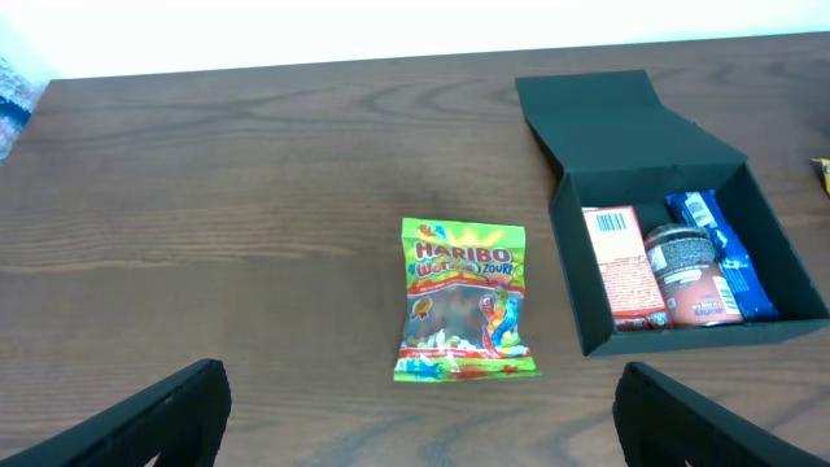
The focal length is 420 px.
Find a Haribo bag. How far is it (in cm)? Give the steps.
Position in the image: (464, 257)
Edge pixels: (465, 377), (473, 223)
Apparent size = sqrt((473 - 465)**2 + (377 - 223)**2) = 154 px
True size ~ 16.9 cm
Depth = focal length * true size / apparent size = 420 * 16.9 / 154 = 46.1 cm
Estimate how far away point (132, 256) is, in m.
0.510
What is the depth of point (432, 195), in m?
0.536
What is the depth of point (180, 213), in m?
0.538
